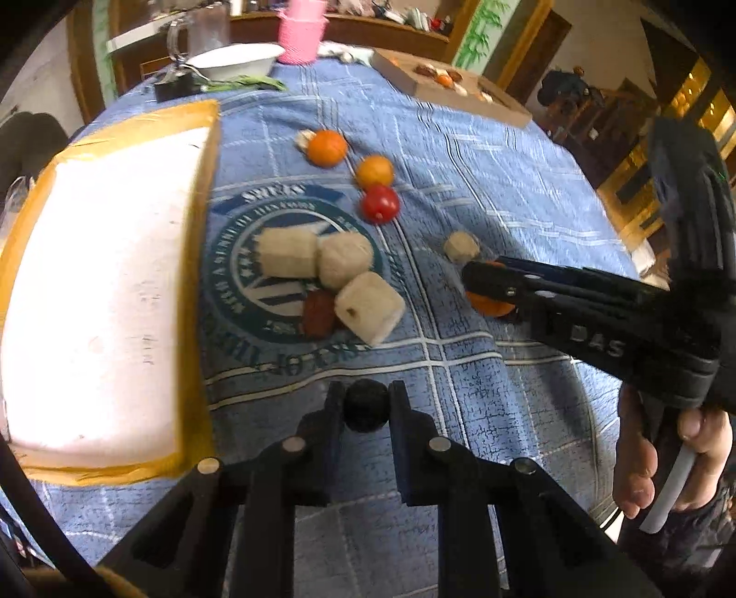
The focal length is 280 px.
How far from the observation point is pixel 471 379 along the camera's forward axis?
16.9cm

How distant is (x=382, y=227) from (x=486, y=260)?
8.8cm

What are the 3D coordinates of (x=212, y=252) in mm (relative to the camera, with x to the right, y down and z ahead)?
(-102, -43, 166)

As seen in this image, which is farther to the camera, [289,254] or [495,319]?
[495,319]

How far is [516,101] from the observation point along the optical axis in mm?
421

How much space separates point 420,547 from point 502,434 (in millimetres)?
88

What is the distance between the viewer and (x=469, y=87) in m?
0.459

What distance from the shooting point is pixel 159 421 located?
118 mm

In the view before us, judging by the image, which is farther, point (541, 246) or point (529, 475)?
point (541, 246)

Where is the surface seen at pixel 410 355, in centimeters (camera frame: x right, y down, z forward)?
(2.7, 2.3, 16.7)

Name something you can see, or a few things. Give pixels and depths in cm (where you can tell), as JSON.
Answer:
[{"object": "red tomato", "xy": [379, 205], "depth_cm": 19.1}, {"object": "yellow-rimmed white box", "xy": [101, 285]}, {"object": "dark red fruit", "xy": [317, 313], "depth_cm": 15.5}, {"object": "small round black fruit", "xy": [365, 408], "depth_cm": 11.2}]

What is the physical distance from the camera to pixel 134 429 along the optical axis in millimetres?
111

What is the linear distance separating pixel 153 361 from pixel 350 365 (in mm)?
119

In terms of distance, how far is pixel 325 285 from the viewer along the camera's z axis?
0.168 meters

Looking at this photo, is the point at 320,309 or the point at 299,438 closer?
the point at 299,438

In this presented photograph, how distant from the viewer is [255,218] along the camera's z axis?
0.186 meters

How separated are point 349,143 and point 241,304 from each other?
18.6 cm

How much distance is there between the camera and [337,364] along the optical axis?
15.6 cm
